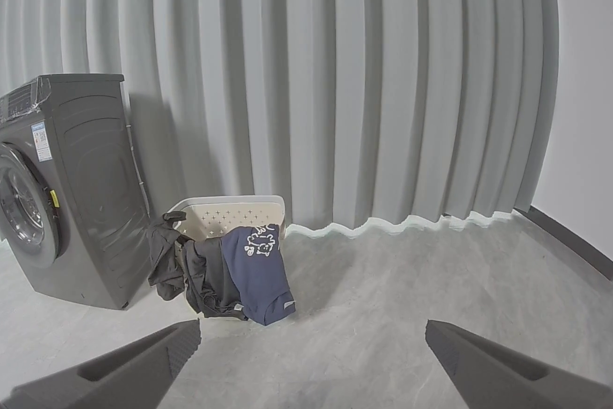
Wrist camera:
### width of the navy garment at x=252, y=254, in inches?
Just about 5.2 inches.

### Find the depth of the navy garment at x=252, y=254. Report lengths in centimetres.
Maybe 58.0 centimetres.

